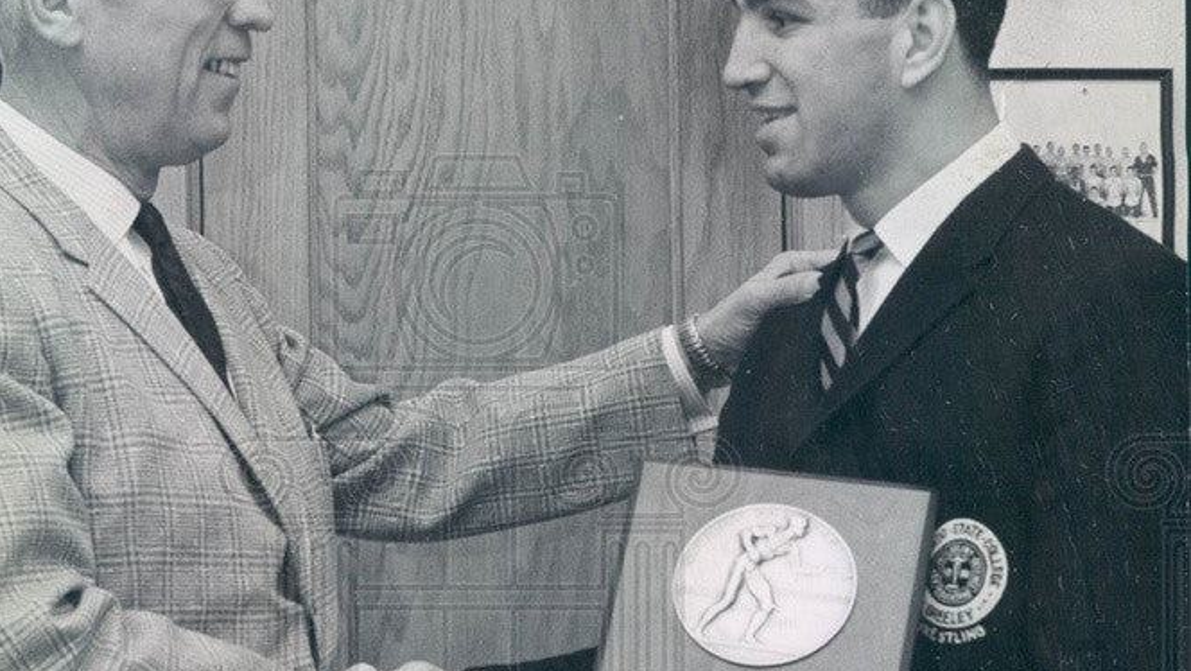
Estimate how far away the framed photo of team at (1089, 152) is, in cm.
195.4
